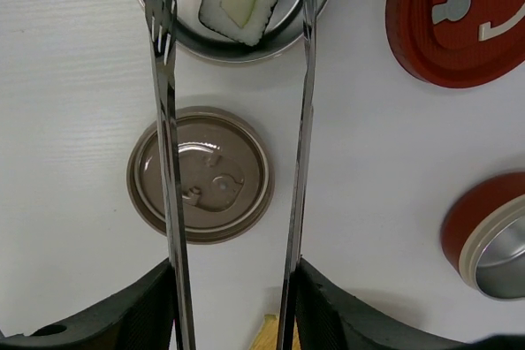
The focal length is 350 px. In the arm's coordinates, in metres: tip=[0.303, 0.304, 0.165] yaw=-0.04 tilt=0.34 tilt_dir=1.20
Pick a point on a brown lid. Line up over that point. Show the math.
Brown lid: pixel (227, 176)
Spot straight below the gripper: (214, 145)
Gap right in the picture ≈ 0.010 m
Gap up in the picture ≈ -0.028 m
Picture right, in the arm's axes = (cos(yaw), sin(yaw)) = (cos(-0.04), sin(-0.04)) = (0.999, -0.040)
Picture up, in the arm's axes = (-sin(yaw), cos(yaw)) = (0.040, 0.999)
Move = gap right × picture right + gap up × picture up = 0.010 × (0.999, -0.040) + (-0.028) × (0.040, 0.999) = (0.009, -0.028) m
Target = tip + move = (0.303, 0.304) + (0.009, -0.028) = (0.312, 0.276) m
Distance to move = √(0.009² + (-0.028)²) = 0.029 m
Lined up before moving (within 0.02 m)? 0.029 ≥ 0.02, so no
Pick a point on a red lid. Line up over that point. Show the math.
Red lid: pixel (451, 43)
Spot straight below the gripper: (214, 145)
Gap right in the picture ≈ 0.161 m
Gap up in the picture ≈ 0.075 m
Picture right, in the arm's axes = (cos(yaw), sin(yaw)) = (cos(-0.04), sin(-0.04)) = (0.999, -0.040)
Picture up, in the arm's axes = (-sin(yaw), cos(yaw)) = (0.040, 0.999)
Move = gap right × picture right + gap up × picture up = 0.161 × (0.999, -0.040) + 0.075 × (0.040, 0.999) = (0.164, 0.068) m
Target = tip + move = (0.303, 0.304) + (0.164, 0.068) = (0.467, 0.372) m
Distance to move = √(0.164² + 0.068²) = 0.178 m
Lined up before moving (within 0.02 m)? 0.178 ≥ 0.02, so no
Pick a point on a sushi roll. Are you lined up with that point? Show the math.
Sushi roll: pixel (240, 19)
Spot straight below the gripper: (214, 145)
Gap right in the picture ≈ 0.017 m
Gap up in the picture ≈ 0.087 m
Picture right, in the arm's axes = (cos(yaw), sin(yaw)) = (cos(-0.04), sin(-0.04)) = (0.999, -0.040)
Picture up, in the arm's axes = (-sin(yaw), cos(yaw)) = (0.040, 0.999)
Move = gap right × picture right + gap up × picture up = 0.017 × (0.999, -0.040) + 0.087 × (0.040, 0.999) = (0.020, 0.086) m
Target = tip + move = (0.303, 0.304) + (0.020, 0.086) = (0.323, 0.390) m
Distance to move = √(0.020² + 0.086²) = 0.088 m
Lined up (within 0.02 m)? 0.088 ≥ 0.02, so no
